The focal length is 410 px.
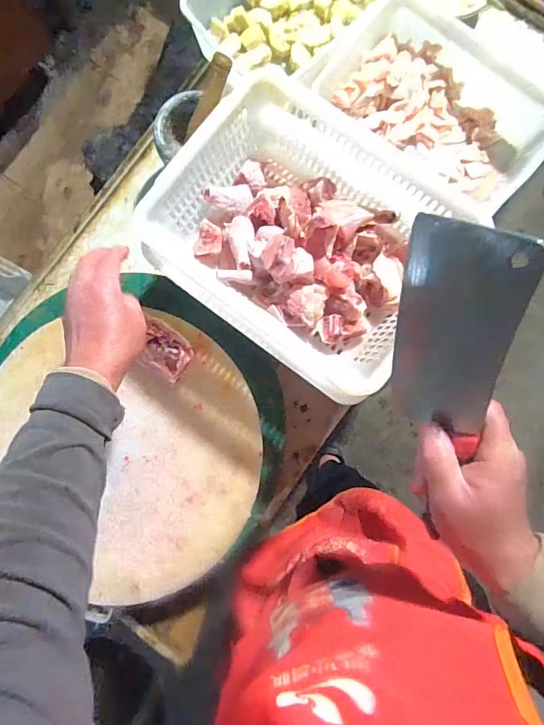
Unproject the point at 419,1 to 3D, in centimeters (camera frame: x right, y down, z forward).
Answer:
(24.9, -61.1, 69.0)

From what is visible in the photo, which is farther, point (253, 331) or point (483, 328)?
point (253, 331)

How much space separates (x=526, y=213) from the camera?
1598mm

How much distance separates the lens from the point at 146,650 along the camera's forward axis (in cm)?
65.4

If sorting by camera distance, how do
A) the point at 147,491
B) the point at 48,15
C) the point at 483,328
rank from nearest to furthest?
the point at 483,328, the point at 147,491, the point at 48,15

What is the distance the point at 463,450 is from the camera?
345mm

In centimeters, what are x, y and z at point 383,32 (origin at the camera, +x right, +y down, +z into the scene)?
(18.1, -53.7, 66.4)

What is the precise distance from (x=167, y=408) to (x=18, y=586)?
1.050ft

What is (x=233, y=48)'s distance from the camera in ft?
2.32

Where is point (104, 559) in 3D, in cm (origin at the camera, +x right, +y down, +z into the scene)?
(-23.6, 27.6, 58.2)

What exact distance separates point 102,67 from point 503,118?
1625 mm

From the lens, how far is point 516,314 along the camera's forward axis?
285 millimetres

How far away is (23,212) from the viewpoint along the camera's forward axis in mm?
1697

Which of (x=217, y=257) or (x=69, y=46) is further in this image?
(x=69, y=46)

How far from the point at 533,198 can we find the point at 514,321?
5.355 feet

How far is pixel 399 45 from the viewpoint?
26.45 inches

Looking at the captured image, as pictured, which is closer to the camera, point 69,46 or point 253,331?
point 253,331

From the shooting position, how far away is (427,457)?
0.35 m

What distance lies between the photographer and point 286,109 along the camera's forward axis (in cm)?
48.6

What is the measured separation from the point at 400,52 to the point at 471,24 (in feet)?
0.52

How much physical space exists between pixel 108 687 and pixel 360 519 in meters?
0.45

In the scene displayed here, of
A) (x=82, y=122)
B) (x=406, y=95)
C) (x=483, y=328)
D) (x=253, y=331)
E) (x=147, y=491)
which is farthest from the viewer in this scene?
(x=82, y=122)

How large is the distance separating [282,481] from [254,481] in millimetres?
96
